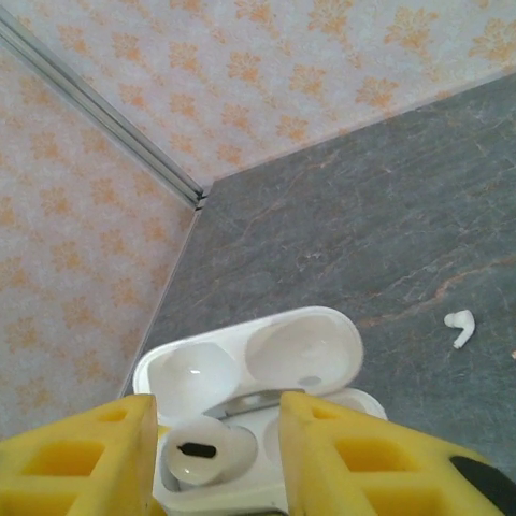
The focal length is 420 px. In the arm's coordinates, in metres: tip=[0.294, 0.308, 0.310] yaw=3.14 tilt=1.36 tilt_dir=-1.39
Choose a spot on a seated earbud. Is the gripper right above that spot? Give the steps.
Seated earbud: at (197, 452)
Where the gripper would land: (258, 433)
Offset right in the image: about -0.013 m
Offset up in the image: about -0.003 m
Image right, in the arm's axes = (cos(yaw), sin(yaw)) = (cos(3.14), sin(3.14)) = (-1.000, 0.002)
Image up, in the arm's axes = (-sin(yaw), cos(yaw)) = (-0.002, -1.000)
Move = offset right * image right + offset up * image up = -0.013 * (-1.000, 0.002) + (-0.003) * (-0.002, -1.000) = (0.013, 0.003) m
New position = tip + move = (0.294, 0.308) + (0.013, 0.003) = (0.307, 0.311) m
Distance to move = sqrt(0.013^2 + 0.003^2) = 0.013 m
Lined up (within 0.02 m)? 0.013 < 0.02, so yes
